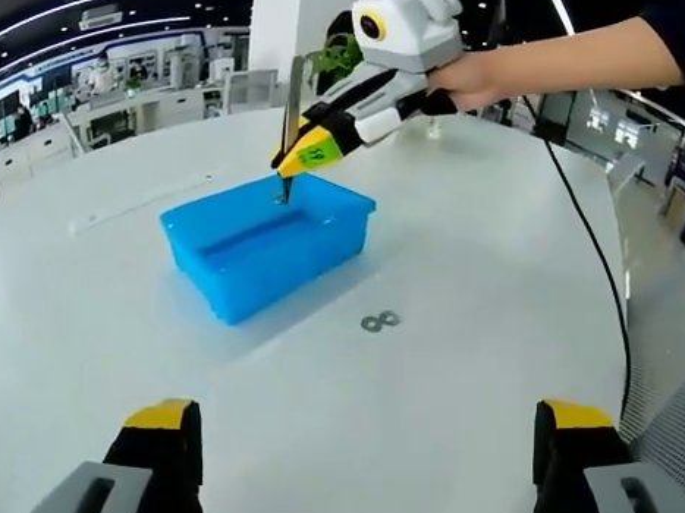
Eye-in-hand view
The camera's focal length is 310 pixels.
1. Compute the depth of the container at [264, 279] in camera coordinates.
Approximately 21.7 centimetres.
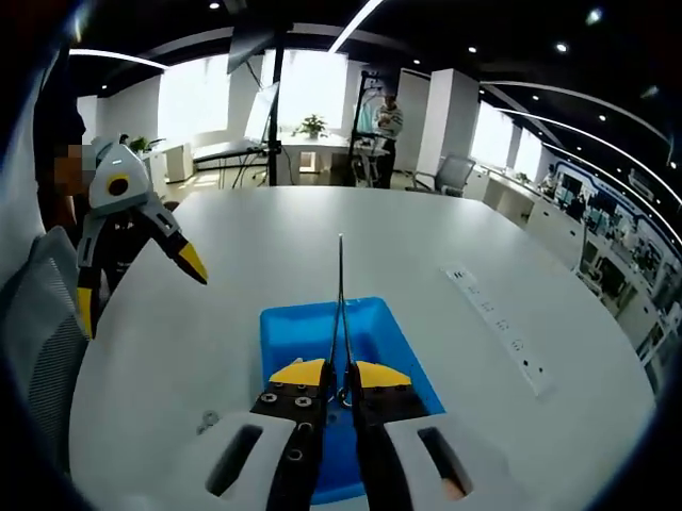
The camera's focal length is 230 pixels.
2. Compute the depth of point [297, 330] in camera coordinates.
Approximately 21.2 centimetres.
